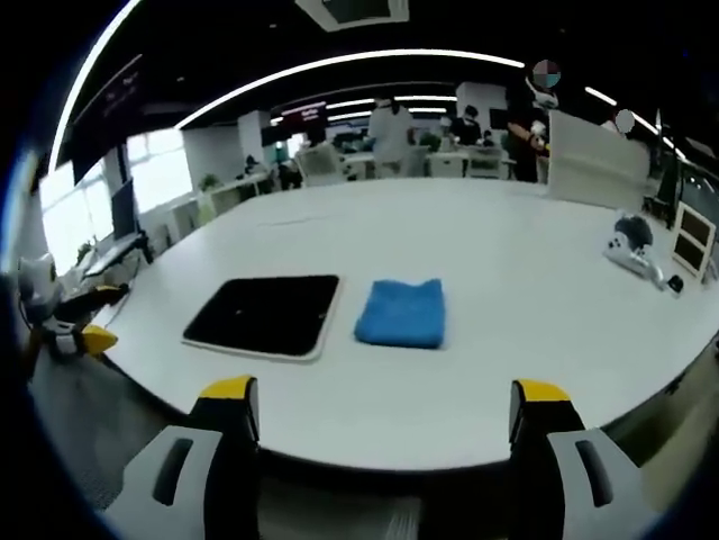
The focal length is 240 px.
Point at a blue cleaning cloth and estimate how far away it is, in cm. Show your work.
Location: (402, 315)
Opposite edges: (363, 313), (444, 313)
Apparent size = 444 - 363 = 81 px
Real size ≈ 9.2 cm
Depth = focal length * real size / apparent size = 240 * 9.2 / 81 = 27.3 cm
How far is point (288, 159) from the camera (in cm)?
369.2
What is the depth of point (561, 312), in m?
0.239
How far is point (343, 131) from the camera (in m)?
5.913
